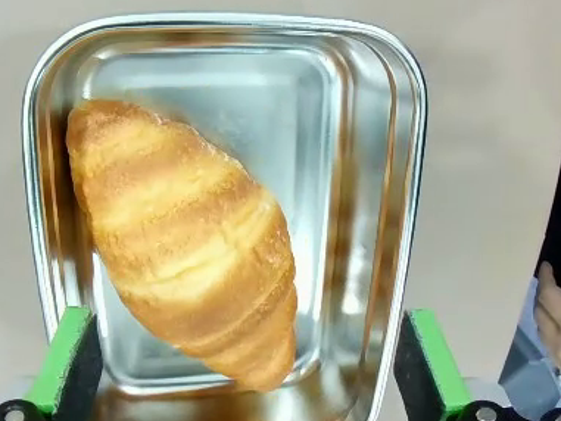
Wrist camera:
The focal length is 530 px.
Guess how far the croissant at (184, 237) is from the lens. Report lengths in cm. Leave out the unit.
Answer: 17.5
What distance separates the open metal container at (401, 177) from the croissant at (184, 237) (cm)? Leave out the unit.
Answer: 7.9
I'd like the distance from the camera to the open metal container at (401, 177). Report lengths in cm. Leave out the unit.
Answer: 18.5
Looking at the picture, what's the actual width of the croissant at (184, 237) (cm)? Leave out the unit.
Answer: 6.5
